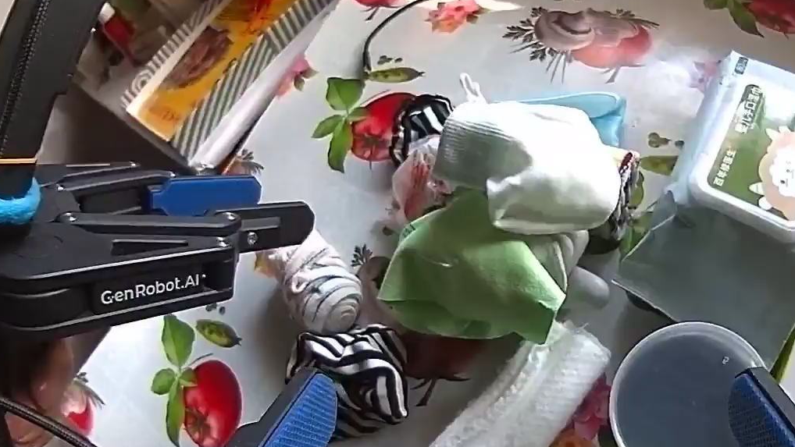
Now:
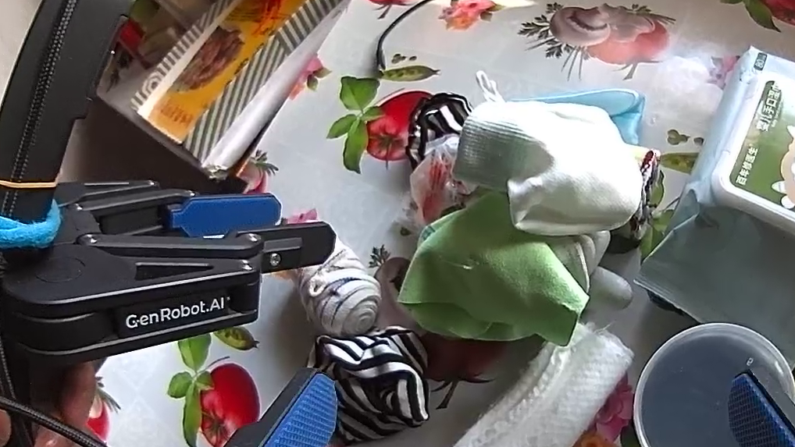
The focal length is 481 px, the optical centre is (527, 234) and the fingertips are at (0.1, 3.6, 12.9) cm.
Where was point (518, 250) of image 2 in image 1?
[497, 248]
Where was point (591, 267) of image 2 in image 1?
[569, 266]
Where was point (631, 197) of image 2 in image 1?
[609, 197]
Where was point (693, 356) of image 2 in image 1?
[668, 355]
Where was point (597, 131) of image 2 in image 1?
[576, 132]
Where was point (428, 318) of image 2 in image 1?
[408, 316]
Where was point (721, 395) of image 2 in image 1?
[699, 395]
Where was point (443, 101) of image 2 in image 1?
[426, 102]
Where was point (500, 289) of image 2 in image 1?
[479, 287]
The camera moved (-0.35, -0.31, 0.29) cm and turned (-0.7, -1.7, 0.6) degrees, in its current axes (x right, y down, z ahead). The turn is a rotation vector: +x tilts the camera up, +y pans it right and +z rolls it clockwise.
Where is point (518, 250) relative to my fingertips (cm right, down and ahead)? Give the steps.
In image 1: (497, 248)
Lens distortion: small
With the camera's turn undone = (497, 248) rotated by (0.7, 1.7, -0.6) degrees = (511, 242)
Disparity in y = 242 − 250 = -8 px, too small to triangulate
Depth ≈ 21.9 cm
Right of the camera = (x − centre x) × depth / focal length = (518 − 527) × 21.9 / 481 = -0.4 cm
Down from the camera = (y − centre y) × depth / focal length = (250 − 234) × 21.9 / 481 = 0.7 cm
From the fingertips = (right, down, depth) − fingertips = (-0.4, 0.7, 21.9) − (0.1, 3.6, 12.9) = (-0.5, -2.9, 9.0) cm
Would the fingertips close on that exact spot? no
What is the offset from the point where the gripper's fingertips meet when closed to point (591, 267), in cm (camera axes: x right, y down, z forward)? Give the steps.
In image 1: (569, 266)
Lens distortion: small
With the camera's turn undone = (569, 266) rotated by (0.7, 1.7, -0.6) degrees = (584, 260)
Disparity in x = 584 − 591 = -7 px, too small to triangulate
Depth ≈ 23.9 cm
Right of the camera = (x − centre x) × depth / focal length = (591 − 527) × 23.9 / 481 = 3.2 cm
Down from the camera = (y − centre y) × depth / focal length = (267 − 234) × 23.9 / 481 = 1.6 cm
From the fingertips = (right, down, depth) − fingertips = (3.2, 1.6, 23.9) − (0.1, 3.6, 12.9) = (3.1, -2.0, 11.0) cm
Would the fingertips close on that exact spot? no
